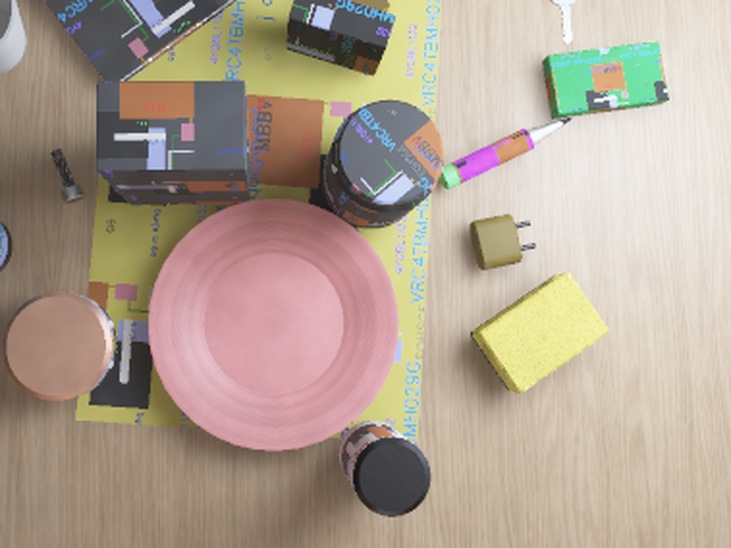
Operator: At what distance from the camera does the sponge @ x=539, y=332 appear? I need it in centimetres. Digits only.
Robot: 78.2
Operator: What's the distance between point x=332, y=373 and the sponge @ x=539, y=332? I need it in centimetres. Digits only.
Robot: 16.7
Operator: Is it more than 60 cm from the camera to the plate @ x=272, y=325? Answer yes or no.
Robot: yes
